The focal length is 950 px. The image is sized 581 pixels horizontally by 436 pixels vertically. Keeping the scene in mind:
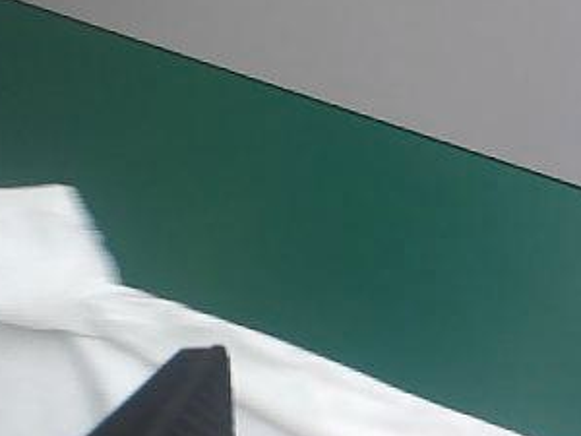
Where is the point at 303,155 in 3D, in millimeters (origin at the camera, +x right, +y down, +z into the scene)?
(8, -40, 615)

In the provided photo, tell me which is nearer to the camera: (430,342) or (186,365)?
(186,365)

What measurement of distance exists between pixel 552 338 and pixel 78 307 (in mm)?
269

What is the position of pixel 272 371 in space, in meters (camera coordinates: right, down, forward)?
(-0.009, 0.082, 0.523)

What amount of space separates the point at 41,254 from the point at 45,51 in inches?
7.55

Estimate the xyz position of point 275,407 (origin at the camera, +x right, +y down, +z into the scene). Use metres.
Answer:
(-0.007, 0.098, 0.509)

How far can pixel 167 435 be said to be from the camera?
0.099 m

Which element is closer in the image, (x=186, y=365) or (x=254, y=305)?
(x=186, y=365)

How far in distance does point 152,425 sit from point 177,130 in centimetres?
55.8

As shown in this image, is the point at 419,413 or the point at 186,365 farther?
the point at 419,413

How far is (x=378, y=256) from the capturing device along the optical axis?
556mm

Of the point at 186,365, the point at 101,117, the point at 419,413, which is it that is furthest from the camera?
the point at 101,117

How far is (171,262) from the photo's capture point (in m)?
0.582

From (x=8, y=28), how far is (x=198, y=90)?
0.573ft

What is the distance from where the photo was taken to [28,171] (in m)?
0.650

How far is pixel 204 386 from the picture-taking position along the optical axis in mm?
109

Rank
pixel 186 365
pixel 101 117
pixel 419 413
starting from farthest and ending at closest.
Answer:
pixel 101 117 → pixel 419 413 → pixel 186 365

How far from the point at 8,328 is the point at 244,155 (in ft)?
0.563

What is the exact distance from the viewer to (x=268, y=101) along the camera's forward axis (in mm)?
649

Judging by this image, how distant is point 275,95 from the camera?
2.137 ft

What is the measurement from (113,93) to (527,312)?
33.3cm

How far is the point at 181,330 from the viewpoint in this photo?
550 millimetres

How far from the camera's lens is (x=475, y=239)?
0.549 metres
